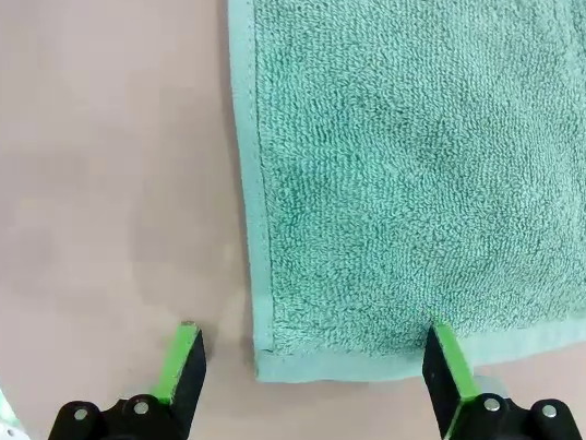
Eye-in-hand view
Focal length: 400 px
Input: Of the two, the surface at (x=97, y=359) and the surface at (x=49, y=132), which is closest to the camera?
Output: The surface at (x=49, y=132)
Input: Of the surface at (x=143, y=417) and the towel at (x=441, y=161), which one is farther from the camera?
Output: The towel at (x=441, y=161)
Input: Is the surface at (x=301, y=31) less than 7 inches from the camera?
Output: Yes
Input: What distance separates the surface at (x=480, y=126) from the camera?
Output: Approximately 4.8 inches
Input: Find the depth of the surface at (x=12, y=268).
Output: Approximately 5.1 inches
